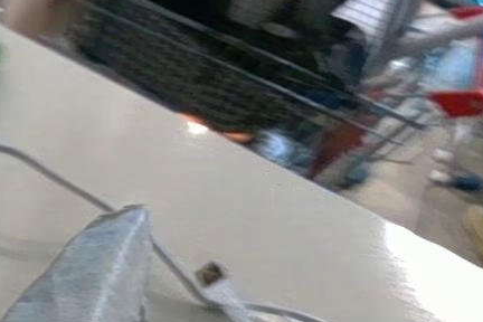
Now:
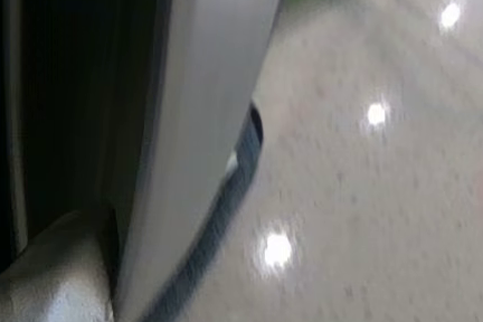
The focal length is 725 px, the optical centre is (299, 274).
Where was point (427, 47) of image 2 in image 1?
out of view
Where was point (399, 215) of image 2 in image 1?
out of view
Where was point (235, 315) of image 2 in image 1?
out of view
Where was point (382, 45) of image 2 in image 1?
out of view
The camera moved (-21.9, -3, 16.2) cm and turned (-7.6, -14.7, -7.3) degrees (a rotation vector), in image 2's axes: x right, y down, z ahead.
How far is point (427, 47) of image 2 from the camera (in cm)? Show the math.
In image 1: out of view, so can't triangulate
Depth by eye ≈ 43.3 cm
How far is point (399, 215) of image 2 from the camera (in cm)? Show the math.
In image 1: out of view, so can't triangulate
Depth by eye ≈ 34.8 cm
